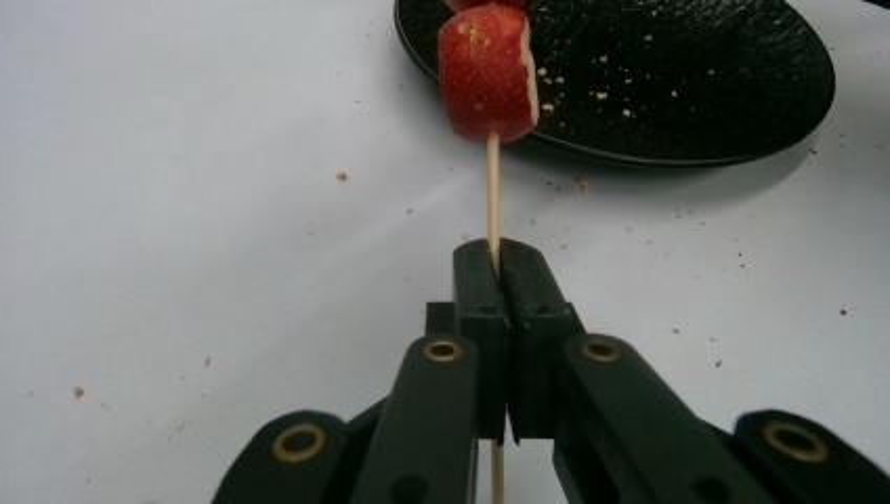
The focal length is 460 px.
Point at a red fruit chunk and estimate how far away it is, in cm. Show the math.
Location: (485, 64)
Opposite edges: (439, 78), (533, 70)
Apparent size = sqrt((533 - 439)^2 + (78 - 70)^2) = 94 px
Actual size ≈ 2.0 cm
Distance from the camera = focal length * actual size / apparent size = 460 * 2.0 / 94 = 9.8 cm
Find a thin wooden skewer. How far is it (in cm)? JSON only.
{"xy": [492, 145], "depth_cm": 10.5}
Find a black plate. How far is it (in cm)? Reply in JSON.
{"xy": [708, 68], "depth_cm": 22.3}
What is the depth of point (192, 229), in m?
0.164
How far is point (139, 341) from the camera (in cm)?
13.9
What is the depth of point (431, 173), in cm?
18.6
